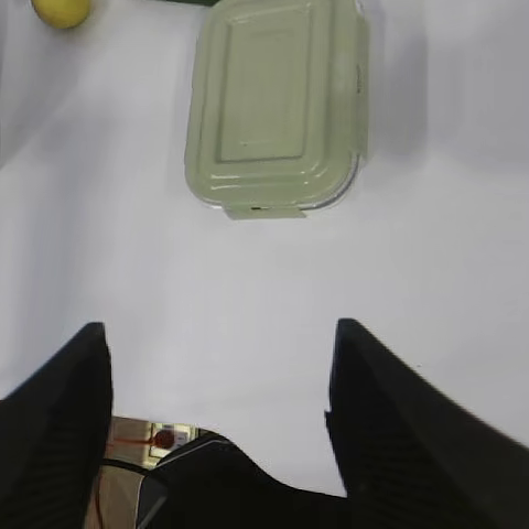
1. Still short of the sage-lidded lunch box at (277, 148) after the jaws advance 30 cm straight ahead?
No
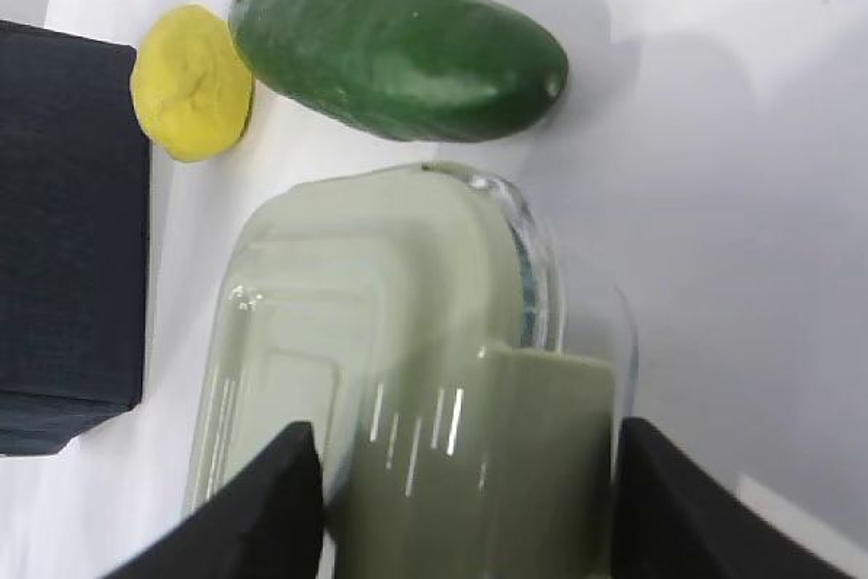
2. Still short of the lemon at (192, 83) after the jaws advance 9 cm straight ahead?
Yes
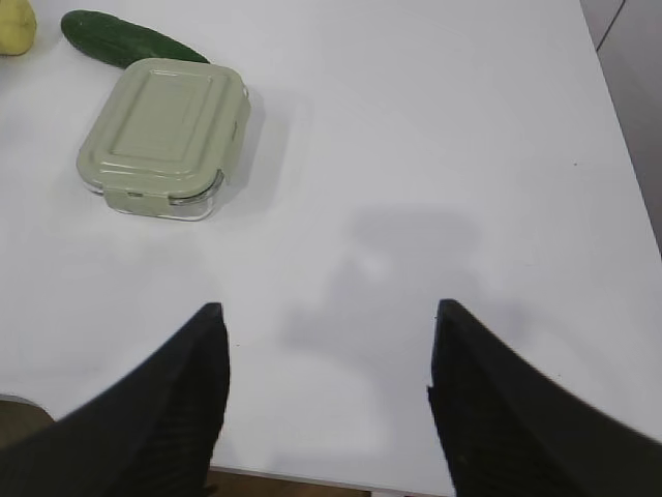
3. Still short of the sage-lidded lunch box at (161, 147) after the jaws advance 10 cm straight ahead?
Yes
